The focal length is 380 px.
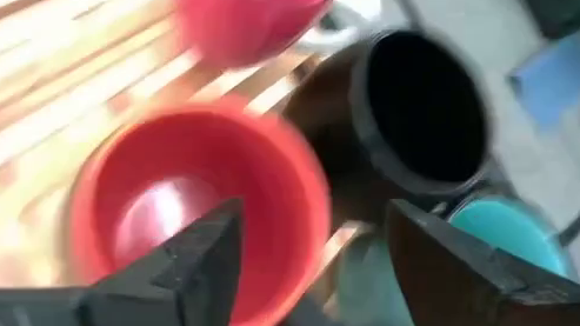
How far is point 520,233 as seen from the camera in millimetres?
218

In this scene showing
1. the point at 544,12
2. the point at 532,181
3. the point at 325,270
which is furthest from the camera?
the point at 544,12

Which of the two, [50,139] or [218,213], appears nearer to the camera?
[218,213]

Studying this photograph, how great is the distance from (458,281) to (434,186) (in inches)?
4.43

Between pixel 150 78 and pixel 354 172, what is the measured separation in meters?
0.145

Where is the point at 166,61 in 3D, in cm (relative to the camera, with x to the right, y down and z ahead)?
(-8.2, -6.7, 24.9)

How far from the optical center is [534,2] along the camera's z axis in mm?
1927

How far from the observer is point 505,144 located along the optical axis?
5.541 feet

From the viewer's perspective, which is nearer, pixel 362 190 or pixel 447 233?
pixel 447 233

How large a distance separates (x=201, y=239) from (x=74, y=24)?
0.215m

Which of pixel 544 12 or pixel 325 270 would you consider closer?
pixel 325 270

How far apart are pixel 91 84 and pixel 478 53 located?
74.31 inches

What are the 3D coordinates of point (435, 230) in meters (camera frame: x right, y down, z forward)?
(0.032, 0.015, 0.084)

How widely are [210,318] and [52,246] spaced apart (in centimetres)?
16.1

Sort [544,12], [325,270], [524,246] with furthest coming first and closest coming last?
[544,12] > [325,270] > [524,246]

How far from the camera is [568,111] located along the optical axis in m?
1.961

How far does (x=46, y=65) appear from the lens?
0.708 ft

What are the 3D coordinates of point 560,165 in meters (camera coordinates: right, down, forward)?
(1.281, 0.010, 1.820)

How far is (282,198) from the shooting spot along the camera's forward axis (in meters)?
0.151

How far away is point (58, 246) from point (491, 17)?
2.157 m

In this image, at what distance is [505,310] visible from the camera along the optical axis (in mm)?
60

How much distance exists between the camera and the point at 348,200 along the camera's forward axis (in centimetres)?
20.8

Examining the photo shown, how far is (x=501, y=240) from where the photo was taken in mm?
219
